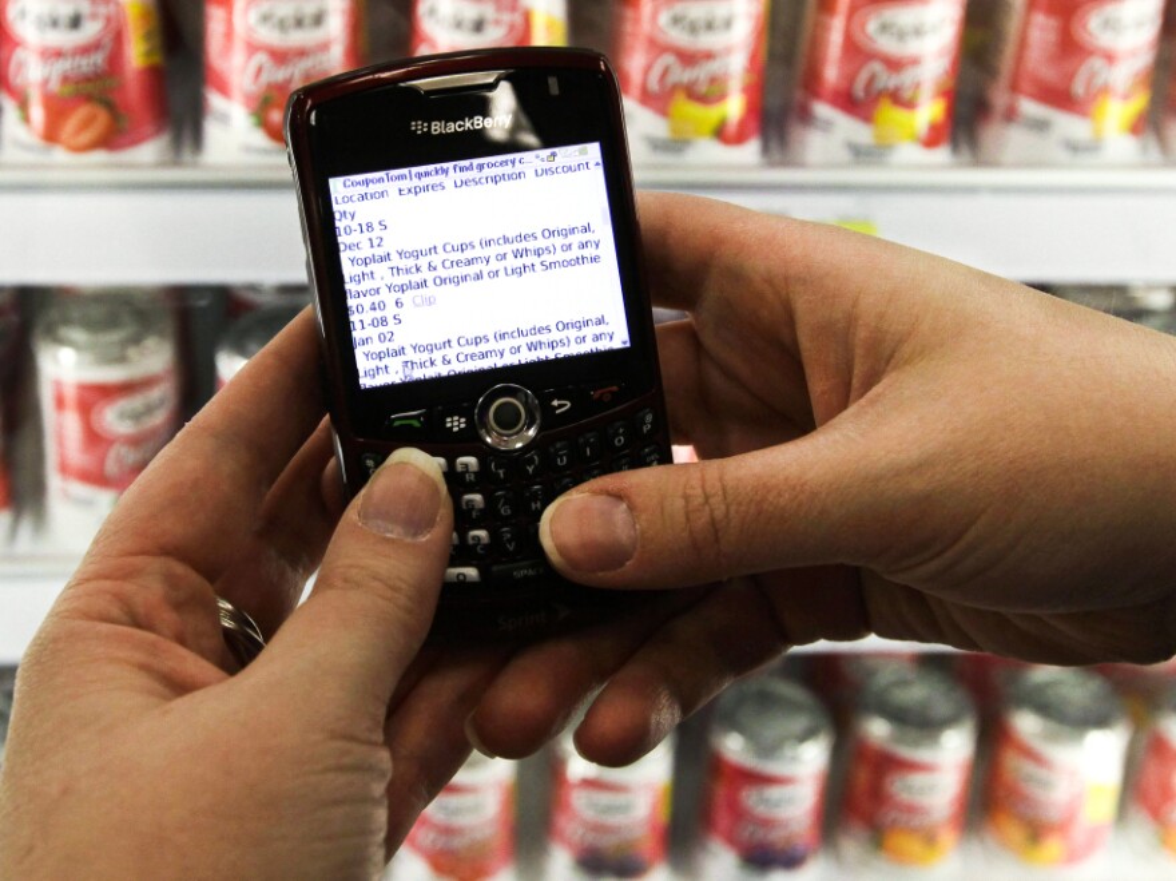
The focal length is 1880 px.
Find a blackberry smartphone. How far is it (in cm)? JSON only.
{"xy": [483, 301], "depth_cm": 36.9}
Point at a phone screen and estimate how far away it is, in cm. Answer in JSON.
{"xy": [477, 265], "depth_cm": 36.8}
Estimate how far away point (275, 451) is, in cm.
37.8
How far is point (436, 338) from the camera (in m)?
0.368
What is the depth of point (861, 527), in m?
0.333
